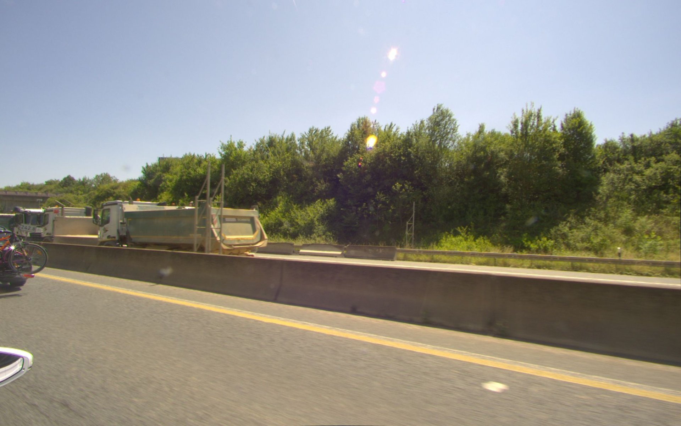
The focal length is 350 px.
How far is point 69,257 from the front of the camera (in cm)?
1215

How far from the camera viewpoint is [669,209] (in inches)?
923

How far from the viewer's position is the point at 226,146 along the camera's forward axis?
49894 millimetres

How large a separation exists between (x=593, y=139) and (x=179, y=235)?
1261 inches

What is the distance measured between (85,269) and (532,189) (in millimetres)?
29569

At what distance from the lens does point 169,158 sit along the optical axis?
6285cm

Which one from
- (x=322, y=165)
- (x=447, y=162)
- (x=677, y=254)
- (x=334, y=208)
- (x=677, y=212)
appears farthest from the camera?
(x=322, y=165)

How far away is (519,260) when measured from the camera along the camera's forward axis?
21.2 metres

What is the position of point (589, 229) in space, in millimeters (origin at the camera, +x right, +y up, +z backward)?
(17167, -666, -24025)

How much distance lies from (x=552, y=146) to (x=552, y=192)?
521 centimetres

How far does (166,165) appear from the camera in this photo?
205ft

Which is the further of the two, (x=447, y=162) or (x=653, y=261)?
(x=447, y=162)

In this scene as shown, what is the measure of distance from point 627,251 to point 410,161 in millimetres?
17840

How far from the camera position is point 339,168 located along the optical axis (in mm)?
39821

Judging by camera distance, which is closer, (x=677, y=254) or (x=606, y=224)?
(x=677, y=254)

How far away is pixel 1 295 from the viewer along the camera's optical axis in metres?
7.14

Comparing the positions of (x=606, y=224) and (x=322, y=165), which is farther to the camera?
(x=322, y=165)

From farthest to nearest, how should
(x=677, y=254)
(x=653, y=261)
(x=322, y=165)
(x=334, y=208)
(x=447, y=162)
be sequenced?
(x=322, y=165)
(x=334, y=208)
(x=447, y=162)
(x=677, y=254)
(x=653, y=261)

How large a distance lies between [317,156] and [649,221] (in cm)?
2967

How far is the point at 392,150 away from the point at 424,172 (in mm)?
3644

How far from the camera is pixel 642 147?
91.4 ft

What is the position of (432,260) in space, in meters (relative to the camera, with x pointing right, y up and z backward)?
(6.13, -2.64, -23.29)

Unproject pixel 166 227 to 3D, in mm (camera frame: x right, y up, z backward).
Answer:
(-6903, -317, -13758)
